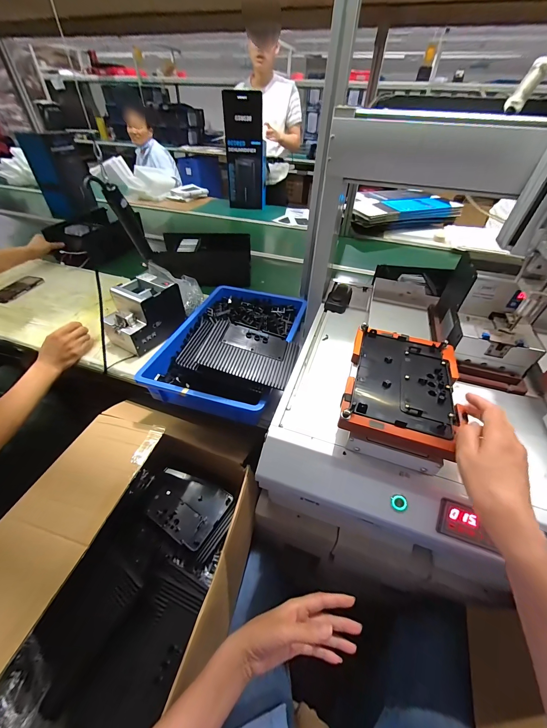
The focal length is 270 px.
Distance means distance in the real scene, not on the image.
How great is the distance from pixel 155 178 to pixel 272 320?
5.864 ft

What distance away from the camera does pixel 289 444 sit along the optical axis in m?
0.41

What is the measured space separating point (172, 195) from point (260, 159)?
2.391 ft

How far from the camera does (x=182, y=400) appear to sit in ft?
2.06

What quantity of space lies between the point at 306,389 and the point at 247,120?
1738 millimetres

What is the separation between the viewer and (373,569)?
0.63m

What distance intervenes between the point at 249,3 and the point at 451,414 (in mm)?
2510

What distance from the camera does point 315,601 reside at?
0.40m

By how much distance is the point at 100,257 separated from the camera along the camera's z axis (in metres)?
1.16

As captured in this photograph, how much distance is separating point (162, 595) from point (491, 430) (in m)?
0.59

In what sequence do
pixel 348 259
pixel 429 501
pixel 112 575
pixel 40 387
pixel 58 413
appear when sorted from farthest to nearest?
pixel 348 259 > pixel 58 413 > pixel 40 387 > pixel 112 575 > pixel 429 501

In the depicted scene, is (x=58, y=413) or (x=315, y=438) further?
(x=58, y=413)

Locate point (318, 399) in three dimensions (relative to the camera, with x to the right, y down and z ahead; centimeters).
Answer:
(7.7, 6.1, 46.8)

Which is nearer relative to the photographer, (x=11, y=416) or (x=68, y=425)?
(x=11, y=416)

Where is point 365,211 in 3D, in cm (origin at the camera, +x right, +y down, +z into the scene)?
(47.4, -78.8, 140.9)

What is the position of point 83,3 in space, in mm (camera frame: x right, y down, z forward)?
(-766, -1459, 1108)

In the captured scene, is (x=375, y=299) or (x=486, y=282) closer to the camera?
(x=486, y=282)

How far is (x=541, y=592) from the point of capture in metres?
0.24

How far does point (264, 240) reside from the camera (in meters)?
2.19

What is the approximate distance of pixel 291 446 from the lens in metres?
0.40

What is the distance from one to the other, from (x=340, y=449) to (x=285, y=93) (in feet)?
7.14

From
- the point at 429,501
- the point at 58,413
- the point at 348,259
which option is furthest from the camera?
the point at 348,259

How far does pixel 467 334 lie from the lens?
0.47 metres
